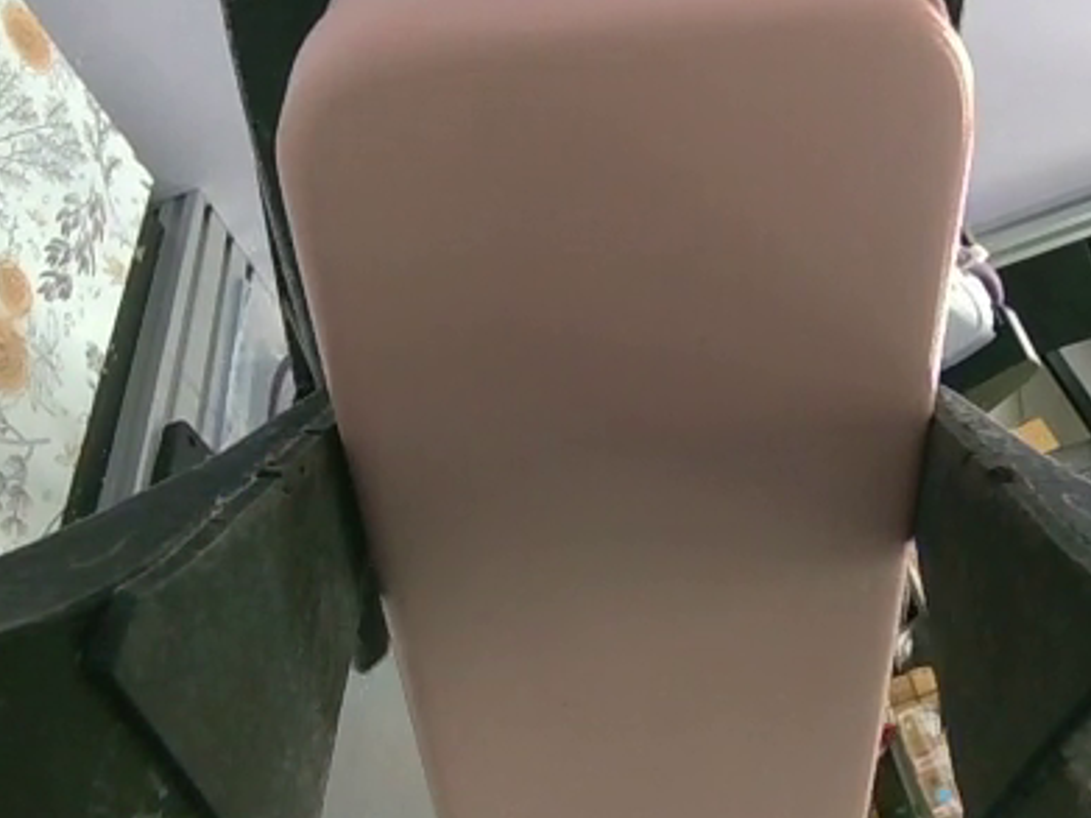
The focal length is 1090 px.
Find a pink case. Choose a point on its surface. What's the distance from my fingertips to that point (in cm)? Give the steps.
Where the fingertips would meet: at (640, 405), depth ≈ 14.9 cm
Pink case: at (623, 171), depth ≈ 11.1 cm
Ahead = object depth − fingertip depth = 11.1 − 14.9 = -3.8 cm
Right of the fingertips ≈ -0.1 cm
Down from the fingertips ≈ -2.9 cm
Straight-line distance = √(ahead² + right² + down²) = √((-3.8)² + (-0.1)² + (-2.9)²) = 4.8 cm
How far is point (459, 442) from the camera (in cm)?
12.4
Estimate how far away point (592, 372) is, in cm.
12.2
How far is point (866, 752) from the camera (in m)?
0.161
